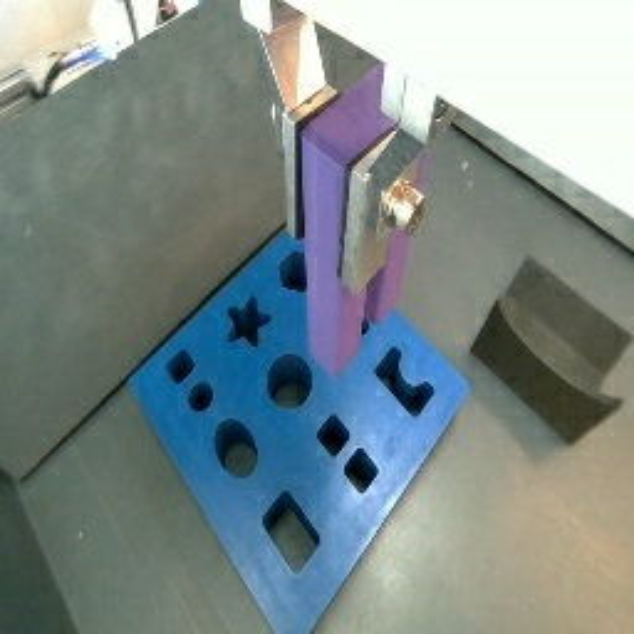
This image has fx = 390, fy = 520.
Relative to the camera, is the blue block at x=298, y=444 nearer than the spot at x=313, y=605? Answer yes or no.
No.
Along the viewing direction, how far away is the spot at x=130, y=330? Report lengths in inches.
It's 16.1 in away.
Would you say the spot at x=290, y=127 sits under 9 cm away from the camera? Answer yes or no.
No.
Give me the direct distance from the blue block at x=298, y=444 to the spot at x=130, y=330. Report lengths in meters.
Best guess: 0.206 m.
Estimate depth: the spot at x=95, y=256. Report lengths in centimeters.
34.6 cm or so.
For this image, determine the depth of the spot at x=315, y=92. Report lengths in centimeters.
Depth: 13.4 cm.
